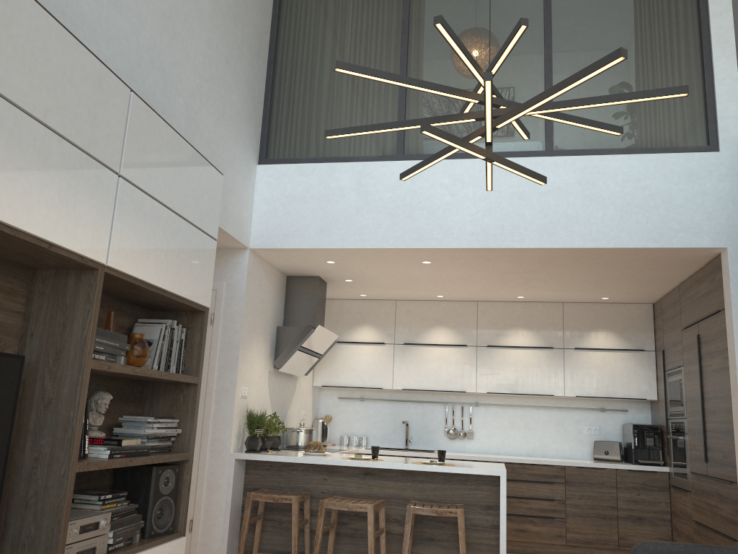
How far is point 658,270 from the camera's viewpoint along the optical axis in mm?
5057

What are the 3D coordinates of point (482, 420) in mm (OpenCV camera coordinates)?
(1192, 1510, 6714)

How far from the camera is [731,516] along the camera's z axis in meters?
4.25

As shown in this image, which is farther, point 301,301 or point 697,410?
point 301,301

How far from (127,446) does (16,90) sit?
155 cm

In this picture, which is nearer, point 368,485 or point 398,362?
point 368,485

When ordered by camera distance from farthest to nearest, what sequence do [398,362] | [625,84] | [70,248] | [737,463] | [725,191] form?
[398,362] > [625,84] > [725,191] > [737,463] > [70,248]

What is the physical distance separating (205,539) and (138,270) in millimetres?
2593

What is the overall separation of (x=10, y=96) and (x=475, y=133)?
1.53 m

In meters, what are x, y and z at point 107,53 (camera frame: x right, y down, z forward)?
(-1.29, -1.11, 3.17)

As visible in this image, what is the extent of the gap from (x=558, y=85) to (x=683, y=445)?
535 centimetres

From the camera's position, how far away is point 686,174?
452cm

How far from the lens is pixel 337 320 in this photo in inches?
272

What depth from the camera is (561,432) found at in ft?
21.5

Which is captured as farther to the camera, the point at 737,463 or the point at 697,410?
the point at 697,410

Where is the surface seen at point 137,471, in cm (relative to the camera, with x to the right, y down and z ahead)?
(-114, 96, 314)

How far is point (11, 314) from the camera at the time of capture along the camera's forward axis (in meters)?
2.53

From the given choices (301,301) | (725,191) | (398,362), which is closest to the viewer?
(725,191)

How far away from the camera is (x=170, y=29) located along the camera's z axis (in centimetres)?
378

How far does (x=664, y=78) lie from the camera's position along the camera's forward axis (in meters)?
4.75

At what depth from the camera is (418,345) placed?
670 centimetres

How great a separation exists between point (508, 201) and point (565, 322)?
7.35 feet

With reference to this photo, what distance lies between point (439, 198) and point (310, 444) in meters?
2.12
